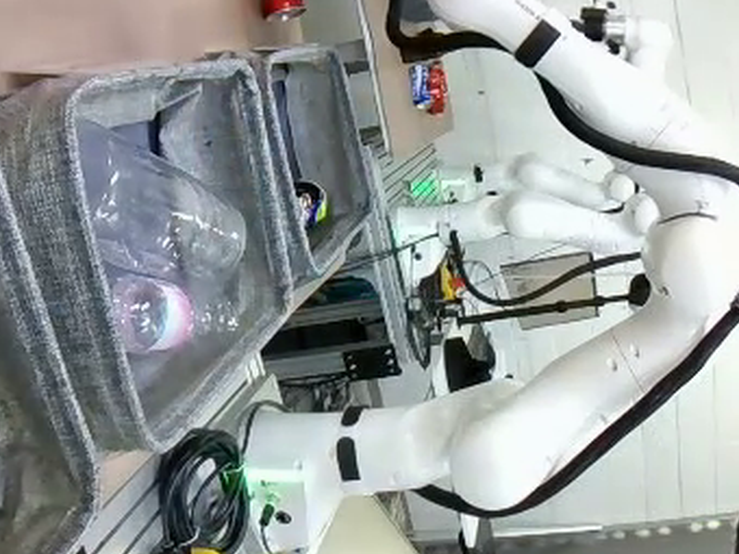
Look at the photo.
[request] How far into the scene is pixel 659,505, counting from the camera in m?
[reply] 3.61 m
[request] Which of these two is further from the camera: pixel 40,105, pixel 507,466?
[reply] pixel 507,466
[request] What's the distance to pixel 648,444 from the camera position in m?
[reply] 3.56 m
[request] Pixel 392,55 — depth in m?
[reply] 2.17 m
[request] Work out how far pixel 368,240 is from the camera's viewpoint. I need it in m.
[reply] 2.05 m
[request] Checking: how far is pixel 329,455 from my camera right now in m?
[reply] 0.97 m
